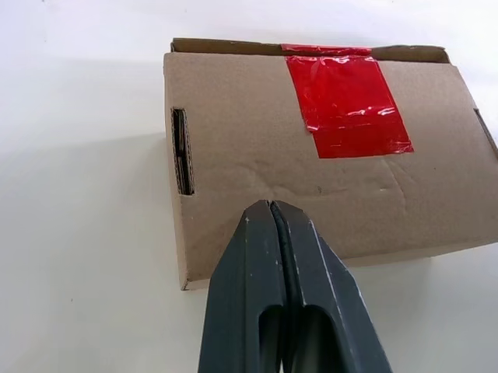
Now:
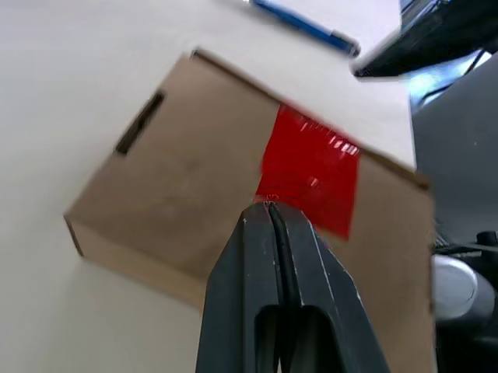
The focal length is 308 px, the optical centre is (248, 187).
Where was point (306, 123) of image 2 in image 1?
moved
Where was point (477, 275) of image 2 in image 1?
out of view
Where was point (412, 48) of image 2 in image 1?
out of view
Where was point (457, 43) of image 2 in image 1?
out of view
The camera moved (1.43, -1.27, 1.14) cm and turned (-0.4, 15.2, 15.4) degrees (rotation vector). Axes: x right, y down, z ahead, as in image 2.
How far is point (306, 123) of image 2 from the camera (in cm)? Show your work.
In image 1: it moved, so can't triangulate
Depth by eye ≈ 13.8 cm
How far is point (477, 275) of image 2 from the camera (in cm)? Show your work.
In image 1: out of view, so can't triangulate
Depth by eye ≈ 28.1 cm
